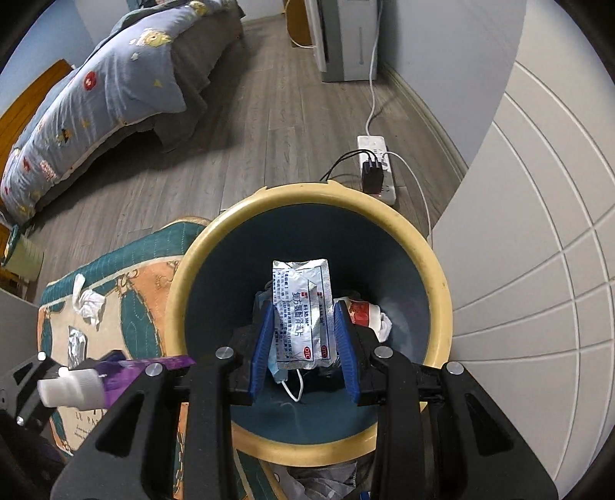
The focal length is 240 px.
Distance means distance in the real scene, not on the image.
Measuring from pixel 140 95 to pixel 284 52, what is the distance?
1.012 m

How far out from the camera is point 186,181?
2.144 ft

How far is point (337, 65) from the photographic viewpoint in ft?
2.373

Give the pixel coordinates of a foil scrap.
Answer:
(76,344)

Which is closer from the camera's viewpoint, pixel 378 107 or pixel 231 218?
pixel 231 218

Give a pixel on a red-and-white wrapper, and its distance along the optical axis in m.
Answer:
(361, 312), 0.324 m

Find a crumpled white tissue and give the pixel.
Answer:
(88, 302)

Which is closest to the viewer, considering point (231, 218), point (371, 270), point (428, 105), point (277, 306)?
point (277, 306)

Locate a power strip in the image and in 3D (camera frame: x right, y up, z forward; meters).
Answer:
(387, 193), at (0.186, 0.131, 0.498)

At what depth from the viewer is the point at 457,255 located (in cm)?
32.9

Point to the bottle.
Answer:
[88, 380]

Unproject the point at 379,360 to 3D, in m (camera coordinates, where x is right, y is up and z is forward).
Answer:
(0.026, -0.037, 0.072)

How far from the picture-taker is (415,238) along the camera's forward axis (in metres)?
0.193

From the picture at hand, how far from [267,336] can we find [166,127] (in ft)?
2.978

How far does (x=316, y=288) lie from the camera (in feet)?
0.400

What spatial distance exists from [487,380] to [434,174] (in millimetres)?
512

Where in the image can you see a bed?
(115,84)

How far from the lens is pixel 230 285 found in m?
0.277

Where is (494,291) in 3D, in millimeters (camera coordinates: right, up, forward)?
(244, -51, 229)

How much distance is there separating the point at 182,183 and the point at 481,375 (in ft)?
2.813

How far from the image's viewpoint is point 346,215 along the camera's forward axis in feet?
0.765

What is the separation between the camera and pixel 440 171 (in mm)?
541

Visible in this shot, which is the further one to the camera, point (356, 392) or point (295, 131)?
point (295, 131)
